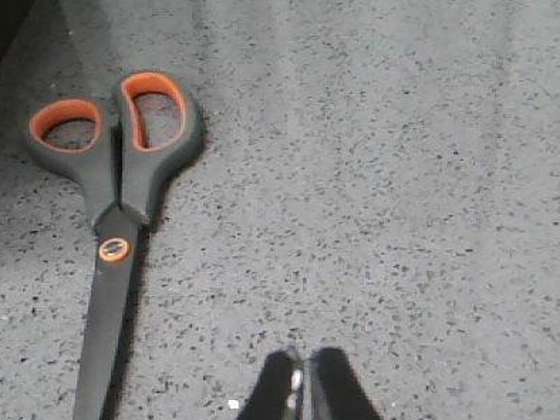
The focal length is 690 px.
**How far from the camera would you say the spot at pixel x=100, y=50 is in millimeters? Answer in a sentence.**
From where the picture was taken, the spot at pixel x=100, y=50 is about 385mm away.

**How far from the camera would you say the spot at pixel x=555, y=252 is in millimeters? Answer in a sentence.**
From where the picture was taken, the spot at pixel x=555, y=252 is about 247mm away.

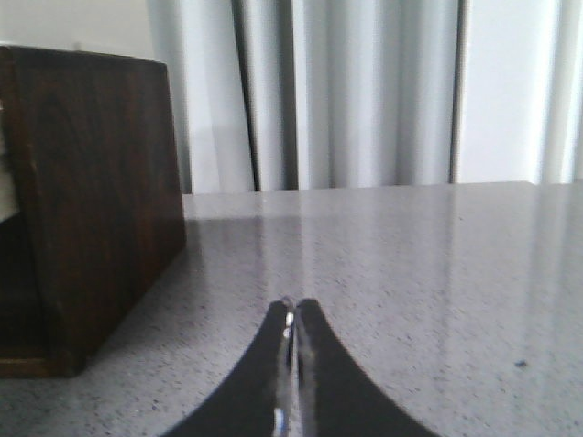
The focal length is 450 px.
**How far from the camera would you say the spot at pixel x=267, y=260 is in millimeters? Answer in a sentence.**
From where the picture was taken, the spot at pixel x=267, y=260 is about 485mm away.

**How far from the camera would you say the spot at pixel x=118, y=314 is in millimeters? Answer in a sentence.**
From where the picture was taken, the spot at pixel x=118, y=314 is about 362mm away.

